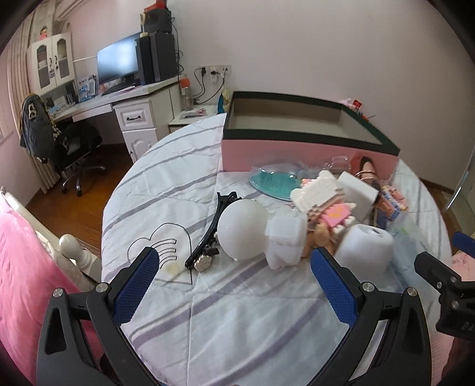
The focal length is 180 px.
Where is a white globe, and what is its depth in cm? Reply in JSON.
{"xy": [242, 230], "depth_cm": 12.5}
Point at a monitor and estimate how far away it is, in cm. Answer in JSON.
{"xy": [119, 62], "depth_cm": 97.4}
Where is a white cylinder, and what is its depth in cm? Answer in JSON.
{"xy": [363, 248], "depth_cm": 10.0}
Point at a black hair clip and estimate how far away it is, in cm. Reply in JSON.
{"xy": [208, 240], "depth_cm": 15.1}
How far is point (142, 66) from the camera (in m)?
0.862
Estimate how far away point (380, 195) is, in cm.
17.2
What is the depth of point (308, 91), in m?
1.140
